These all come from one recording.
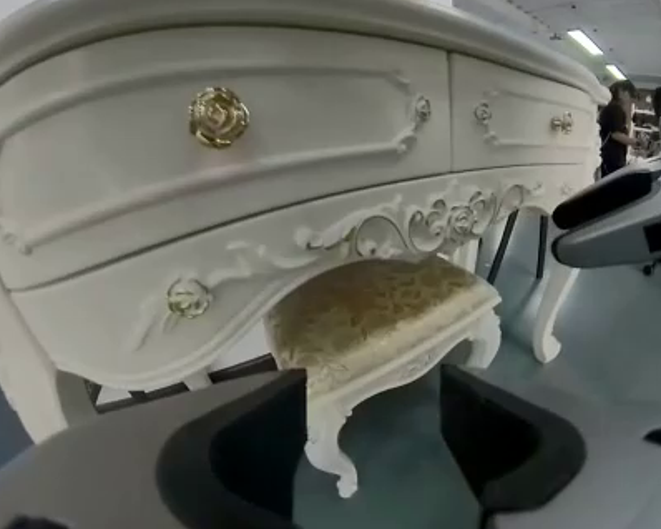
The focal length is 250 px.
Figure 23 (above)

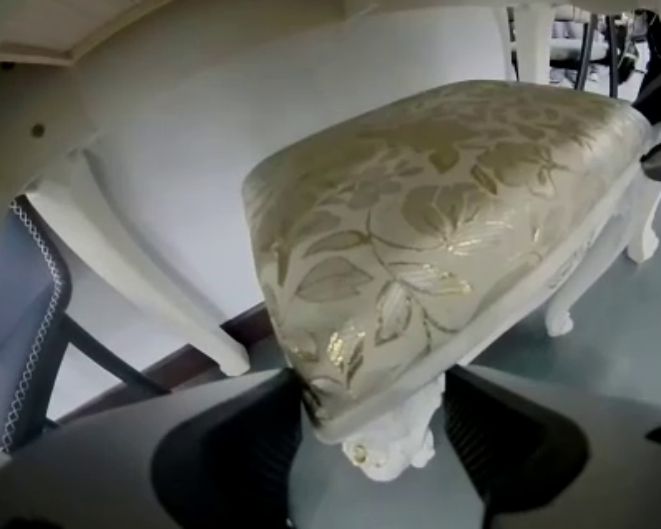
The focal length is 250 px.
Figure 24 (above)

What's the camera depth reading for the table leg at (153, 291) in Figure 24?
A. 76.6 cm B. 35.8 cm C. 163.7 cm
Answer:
B
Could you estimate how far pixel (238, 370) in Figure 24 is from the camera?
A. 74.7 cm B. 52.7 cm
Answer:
B
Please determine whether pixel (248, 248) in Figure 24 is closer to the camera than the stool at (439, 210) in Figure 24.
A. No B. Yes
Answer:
A
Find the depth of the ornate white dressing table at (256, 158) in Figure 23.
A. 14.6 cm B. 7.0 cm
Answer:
A
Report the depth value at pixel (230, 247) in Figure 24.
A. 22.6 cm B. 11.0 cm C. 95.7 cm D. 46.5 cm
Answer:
D
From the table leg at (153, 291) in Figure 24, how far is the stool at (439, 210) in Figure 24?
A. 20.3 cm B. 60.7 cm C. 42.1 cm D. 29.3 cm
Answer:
C
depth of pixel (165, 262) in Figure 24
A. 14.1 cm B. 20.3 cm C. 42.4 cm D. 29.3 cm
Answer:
C
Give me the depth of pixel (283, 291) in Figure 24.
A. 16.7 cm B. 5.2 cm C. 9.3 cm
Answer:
C
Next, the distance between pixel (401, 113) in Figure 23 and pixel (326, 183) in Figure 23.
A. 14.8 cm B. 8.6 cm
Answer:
B
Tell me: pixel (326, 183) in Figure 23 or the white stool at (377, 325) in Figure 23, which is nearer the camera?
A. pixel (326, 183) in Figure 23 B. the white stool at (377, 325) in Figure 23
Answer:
A
